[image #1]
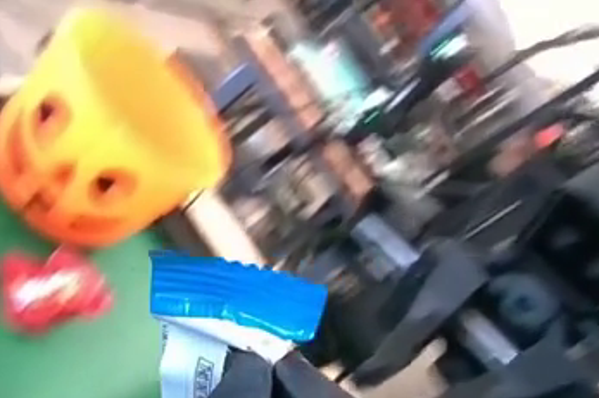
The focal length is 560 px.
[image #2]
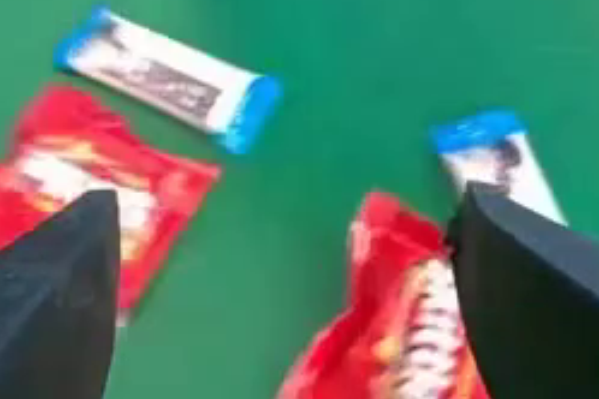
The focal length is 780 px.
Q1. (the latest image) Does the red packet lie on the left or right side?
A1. Right.

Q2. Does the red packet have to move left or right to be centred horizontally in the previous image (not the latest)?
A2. Right.

